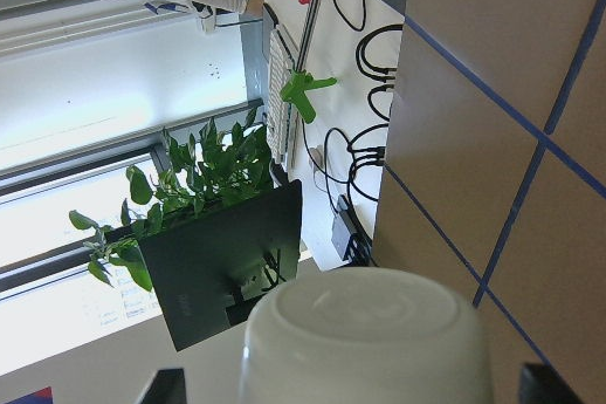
In this image, is the white cup less than 2 centimeters from the tips of the fingers?
no
